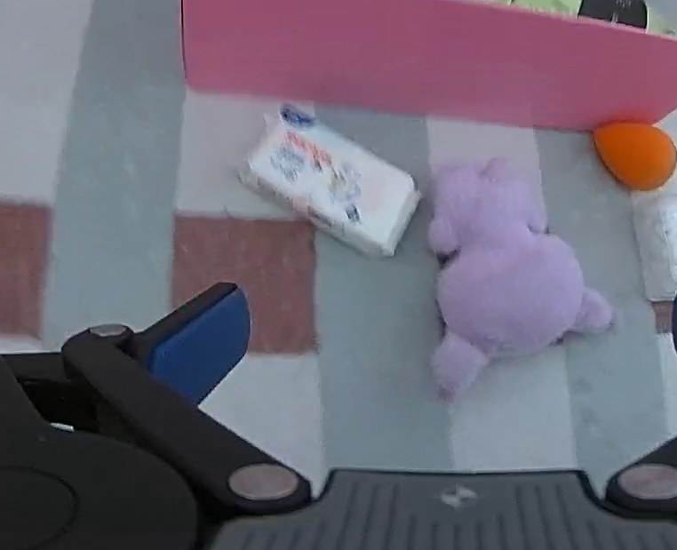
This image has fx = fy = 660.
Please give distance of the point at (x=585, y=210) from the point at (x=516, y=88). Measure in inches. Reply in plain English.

The actual distance between the point at (x=585, y=210) and the point at (x=516, y=88) is close to 3.5 in.

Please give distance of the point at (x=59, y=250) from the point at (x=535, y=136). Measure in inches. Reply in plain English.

The actual distance between the point at (x=59, y=250) and the point at (x=535, y=136) is close to 10.8 in.

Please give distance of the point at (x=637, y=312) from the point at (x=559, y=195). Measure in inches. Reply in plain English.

The actual distance between the point at (x=637, y=312) and the point at (x=559, y=195) is close to 3.3 in.

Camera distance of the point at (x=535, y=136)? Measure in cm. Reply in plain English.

Looking through the camera, the point at (x=535, y=136) is about 37.4 cm away.

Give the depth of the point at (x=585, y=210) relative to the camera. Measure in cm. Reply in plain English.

The estimated depth of the point at (x=585, y=210) from the camera is 36.8 cm.

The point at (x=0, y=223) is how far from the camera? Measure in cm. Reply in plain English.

The point at (x=0, y=223) lies at roughly 30.5 cm from the camera.

